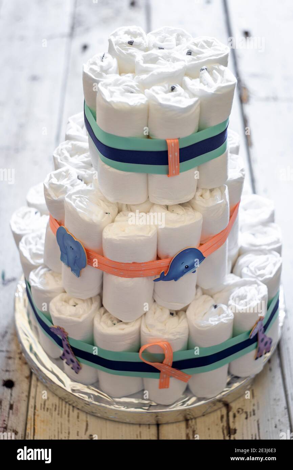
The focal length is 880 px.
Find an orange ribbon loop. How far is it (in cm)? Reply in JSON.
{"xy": [165, 365], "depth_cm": 99.6}
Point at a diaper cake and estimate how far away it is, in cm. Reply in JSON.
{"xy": [151, 229], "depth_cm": 91.6}
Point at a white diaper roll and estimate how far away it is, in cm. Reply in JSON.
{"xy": [172, 126], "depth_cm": 86.9}
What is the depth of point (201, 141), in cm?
89.3
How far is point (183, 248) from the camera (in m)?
0.94
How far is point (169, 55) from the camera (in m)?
0.92
